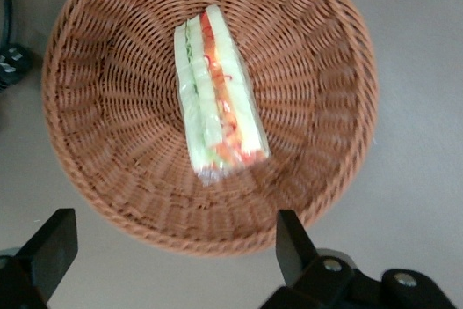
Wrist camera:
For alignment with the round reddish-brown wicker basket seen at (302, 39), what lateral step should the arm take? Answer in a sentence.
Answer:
It comes to 105 millimetres to the right.
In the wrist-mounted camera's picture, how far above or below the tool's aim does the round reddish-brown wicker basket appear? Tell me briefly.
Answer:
87 millimetres up relative to the gripper axis.
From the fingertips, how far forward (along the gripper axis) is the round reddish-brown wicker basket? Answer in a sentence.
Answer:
The round reddish-brown wicker basket is 171 millimetres ahead.
